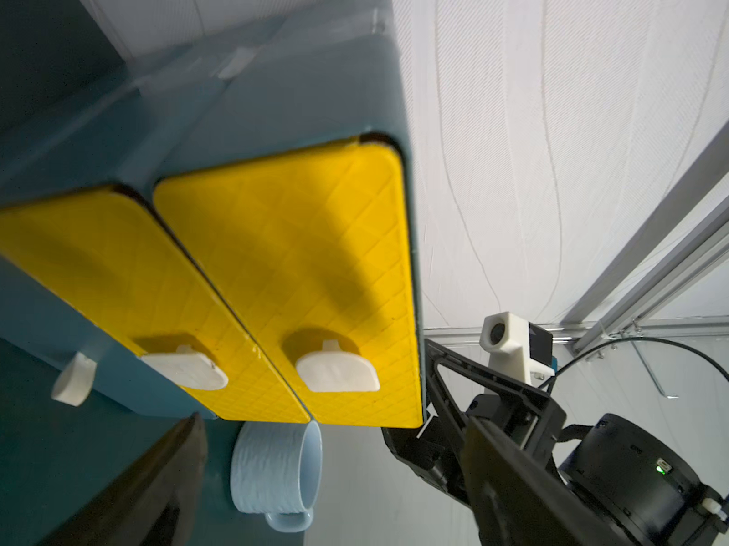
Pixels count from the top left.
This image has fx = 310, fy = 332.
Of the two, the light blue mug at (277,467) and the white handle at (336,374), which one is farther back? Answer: The farther one is the light blue mug.
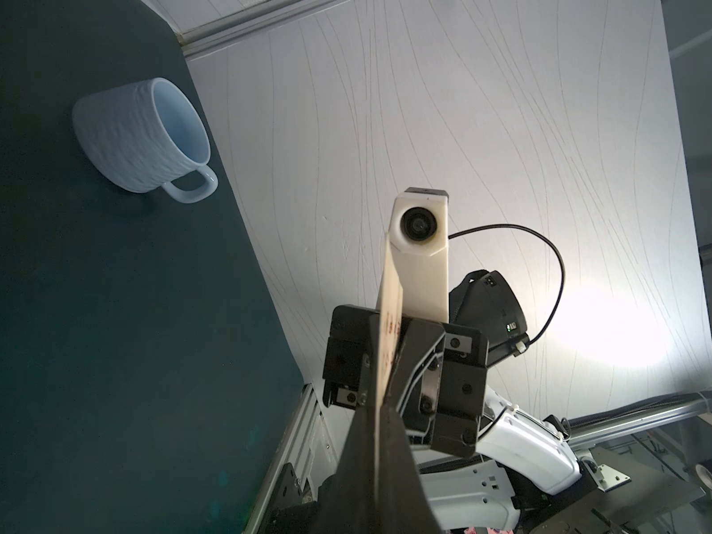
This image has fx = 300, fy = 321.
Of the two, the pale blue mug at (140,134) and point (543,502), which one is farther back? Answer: The farther one is point (543,502).
